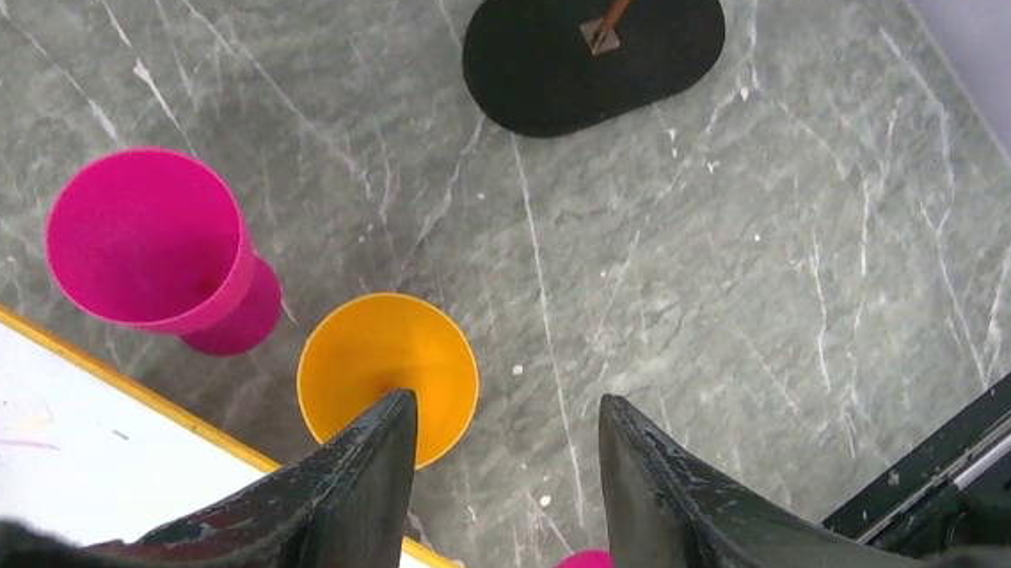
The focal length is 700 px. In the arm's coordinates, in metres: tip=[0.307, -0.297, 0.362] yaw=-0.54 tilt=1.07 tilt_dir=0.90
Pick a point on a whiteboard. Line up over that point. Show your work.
Whiteboard: pixel (63, 448)
Going straight down, the gripper lands at: (432, 433)
Gap right in the image ≈ -0.178 m
Gap up in the image ≈ -0.008 m
Image right, in the arm's axes = (cos(yaw), sin(yaw)) = (cos(-0.54), sin(-0.54)) = (0.858, -0.514)
Image up, in the arm's axes = (-sin(yaw), cos(yaw)) = (0.514, 0.858)
Move = gap right × image right + gap up × image up = -0.178 × (0.858, -0.514) + (-0.008) × (0.514, 0.858) = (-0.157, 0.085) m
Target = tip + move = (0.307, -0.297) + (-0.157, 0.085) = (0.150, -0.212) m
Distance to move = √((-0.157)² + 0.085²) = 0.179 m
Lined up already (within 0.02 m)? 0.179 ≥ 0.02, so no
